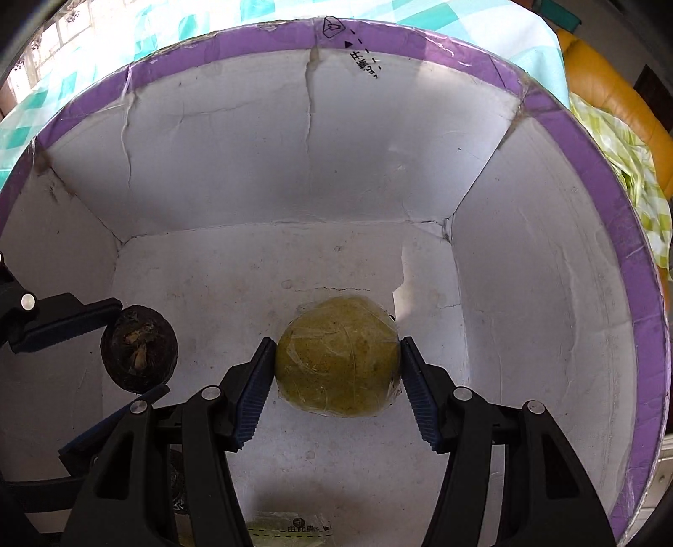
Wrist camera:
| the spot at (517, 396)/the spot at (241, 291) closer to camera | the spot at (517, 396) |
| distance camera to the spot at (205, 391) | 2.9 in |
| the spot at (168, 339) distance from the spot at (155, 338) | 0.3 in |
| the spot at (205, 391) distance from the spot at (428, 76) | 5.6 in |
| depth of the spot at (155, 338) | 3.5 in |
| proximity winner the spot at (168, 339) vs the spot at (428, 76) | the spot at (428, 76) |
